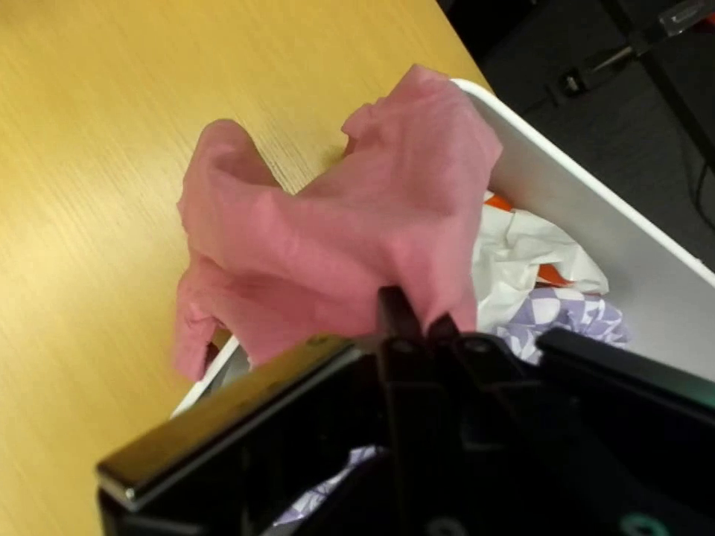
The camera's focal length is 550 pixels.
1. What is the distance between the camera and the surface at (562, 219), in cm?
about 37.4 cm
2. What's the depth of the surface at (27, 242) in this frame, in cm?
about 41.2 cm
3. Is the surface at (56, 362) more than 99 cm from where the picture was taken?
no
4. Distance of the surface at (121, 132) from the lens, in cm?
about 42.9 cm
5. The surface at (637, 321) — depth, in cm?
about 43.1 cm
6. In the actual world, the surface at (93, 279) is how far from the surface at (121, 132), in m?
about 0.121 m
